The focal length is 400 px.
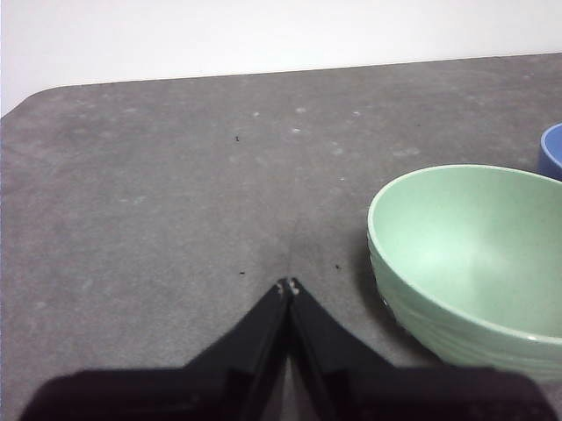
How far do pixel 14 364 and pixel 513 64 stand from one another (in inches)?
33.76

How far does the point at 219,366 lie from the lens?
0.259ft

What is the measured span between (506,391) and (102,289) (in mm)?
304

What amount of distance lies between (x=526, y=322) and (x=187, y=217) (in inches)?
11.14

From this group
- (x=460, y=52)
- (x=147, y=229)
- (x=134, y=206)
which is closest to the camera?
(x=147, y=229)

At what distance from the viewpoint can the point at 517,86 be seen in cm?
64.3

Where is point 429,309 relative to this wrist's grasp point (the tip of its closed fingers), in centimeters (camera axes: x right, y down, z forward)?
(6.6, 1.7, 6.5)

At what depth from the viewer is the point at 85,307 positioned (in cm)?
28.9

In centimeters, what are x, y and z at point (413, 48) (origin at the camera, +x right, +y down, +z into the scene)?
(24.0, -31.3, 77.0)

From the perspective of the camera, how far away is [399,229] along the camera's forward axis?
0.910ft

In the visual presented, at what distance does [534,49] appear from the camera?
79.8 centimetres

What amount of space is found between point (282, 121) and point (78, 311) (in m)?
0.368

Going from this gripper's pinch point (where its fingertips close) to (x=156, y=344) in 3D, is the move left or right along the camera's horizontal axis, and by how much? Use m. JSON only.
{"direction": "left", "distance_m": 0.086}

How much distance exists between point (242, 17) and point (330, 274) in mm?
565

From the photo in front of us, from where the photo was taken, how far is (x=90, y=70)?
0.720 meters

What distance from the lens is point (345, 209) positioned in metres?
0.379

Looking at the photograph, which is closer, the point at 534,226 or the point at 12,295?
the point at 534,226

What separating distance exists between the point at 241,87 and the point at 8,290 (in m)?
0.499

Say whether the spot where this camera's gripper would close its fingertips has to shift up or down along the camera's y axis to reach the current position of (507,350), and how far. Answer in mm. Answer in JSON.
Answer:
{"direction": "down", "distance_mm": 31}

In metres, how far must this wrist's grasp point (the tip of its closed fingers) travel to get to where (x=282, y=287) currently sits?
0.007

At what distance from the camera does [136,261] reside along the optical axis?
1.075 ft

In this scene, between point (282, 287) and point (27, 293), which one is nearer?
point (282, 287)

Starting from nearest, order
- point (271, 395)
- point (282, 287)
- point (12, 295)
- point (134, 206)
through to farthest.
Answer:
1. point (271, 395)
2. point (282, 287)
3. point (12, 295)
4. point (134, 206)

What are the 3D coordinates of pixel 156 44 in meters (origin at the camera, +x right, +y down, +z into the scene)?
(-0.232, -0.296, 0.710)

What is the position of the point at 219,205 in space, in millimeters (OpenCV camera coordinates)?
(-67, -5, 392)

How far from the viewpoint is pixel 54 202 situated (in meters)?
0.405

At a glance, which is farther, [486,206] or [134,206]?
[134,206]
